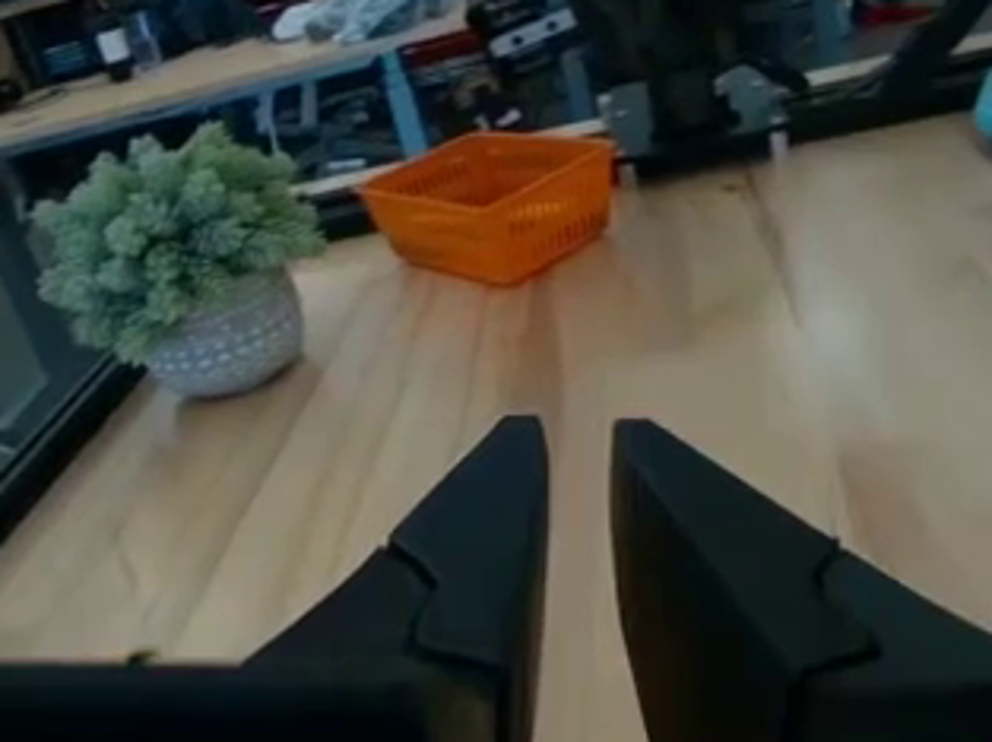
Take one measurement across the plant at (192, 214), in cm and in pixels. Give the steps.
True size: about 14.4 cm
Edges: (53, 301), (284, 157)
Size in pixels = sqrt((284 - 53)^2 + (301 - 157)^2) = 272 px
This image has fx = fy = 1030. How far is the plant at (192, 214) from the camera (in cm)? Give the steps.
Distance from the camera = focal length * true size / size in pixels = 1030 * 14.4 / 272 = 54.5 cm
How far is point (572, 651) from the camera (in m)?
0.33
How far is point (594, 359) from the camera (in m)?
0.51
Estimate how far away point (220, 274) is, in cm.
53.7
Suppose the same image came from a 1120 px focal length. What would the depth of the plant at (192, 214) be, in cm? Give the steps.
Distance from the camera = focal length * true size / size in pixels = 1120 * 14.4 / 272 = 59.3 cm
